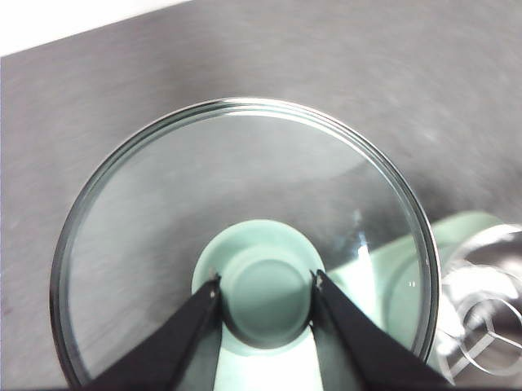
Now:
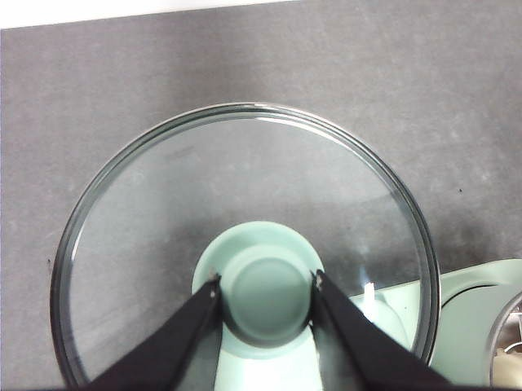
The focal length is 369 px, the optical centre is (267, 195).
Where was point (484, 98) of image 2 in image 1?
[418, 57]
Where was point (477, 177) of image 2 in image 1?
[423, 137]
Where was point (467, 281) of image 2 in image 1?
hidden
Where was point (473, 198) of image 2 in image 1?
[422, 159]
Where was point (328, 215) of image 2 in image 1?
[275, 205]
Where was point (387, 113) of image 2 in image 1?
[320, 91]
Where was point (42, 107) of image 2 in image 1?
out of view
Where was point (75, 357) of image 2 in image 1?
moved
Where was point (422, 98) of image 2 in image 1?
[354, 70]
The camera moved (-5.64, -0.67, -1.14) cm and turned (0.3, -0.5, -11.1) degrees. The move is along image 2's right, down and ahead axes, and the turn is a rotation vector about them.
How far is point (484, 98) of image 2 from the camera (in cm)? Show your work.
In image 1: (418, 57)
Lens distortion: small
With the camera's turn undone = (418, 57) rotated by (-0.3, 0.5, 11.1) degrees = (445, 91)
Shift in x = 445 - 484 = -39 px
Pixels from centre = 445 - 267 = 178 px
Depth = (focal length · move right - pixels from centre · move ahead) / shift = (369 · (-5.64) - 178 · (-1.14)) / (-39) = (-2081.16 - (-202.92)) / (-39) = -1878.24 / (-39) = 48.2 cm
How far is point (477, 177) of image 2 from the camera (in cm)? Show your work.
In image 1: (423, 137)
Lens distortion: small
With the camera's turn undone = (423, 137) rotated by (-0.3, 0.5, 11.1) degrees = (435, 170)
Shift in x = 435 - 477 = -42 px
Pixels from centre = 435 - 267 = 168 px
Depth = (focal length · move right - pixels from centre · move ahead) / shift = (369 · (-5.64) - 168 · (-1.14)) / (-42) = (-2081.16 - (-191.52)) / (-42) = -1889.64 / (-42) = 45.0 cm
